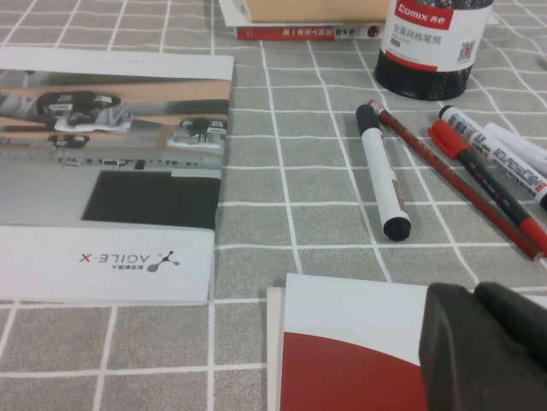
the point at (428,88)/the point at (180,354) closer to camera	The point at (180,354).
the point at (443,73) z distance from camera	428 mm.
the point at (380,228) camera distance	320 mm.
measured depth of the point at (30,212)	309 mm.
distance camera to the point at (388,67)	447 mm.
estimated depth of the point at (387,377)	237 mm.
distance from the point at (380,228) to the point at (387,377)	106 mm.
